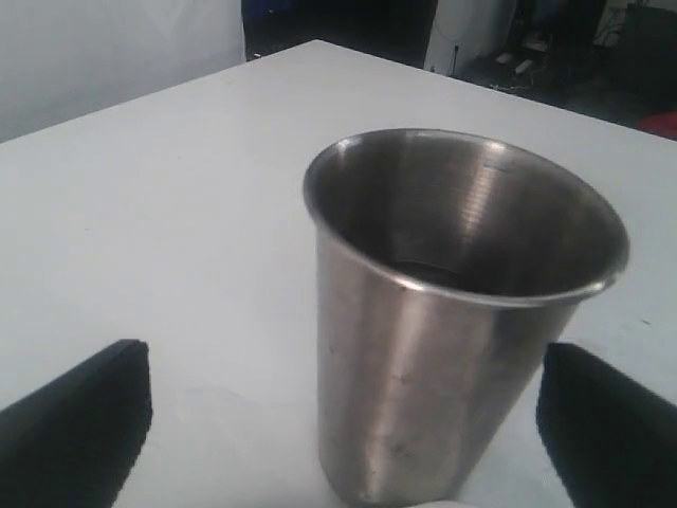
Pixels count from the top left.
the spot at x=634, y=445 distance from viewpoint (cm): 8.5
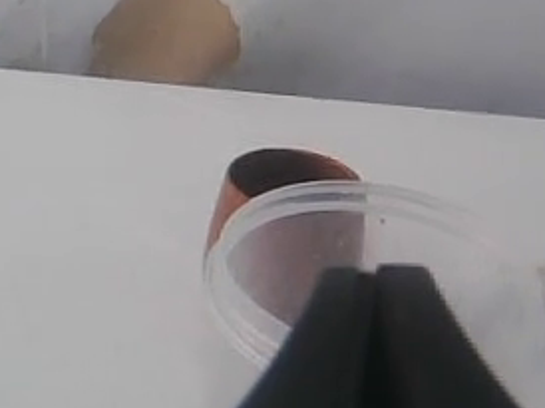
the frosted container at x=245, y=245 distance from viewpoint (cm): 30.7
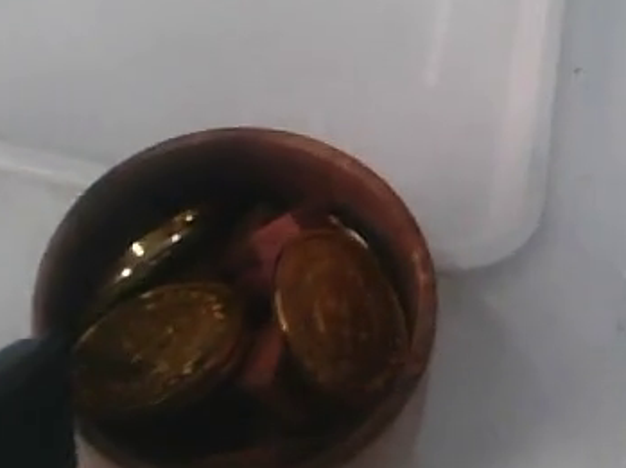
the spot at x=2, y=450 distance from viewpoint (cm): 10.8
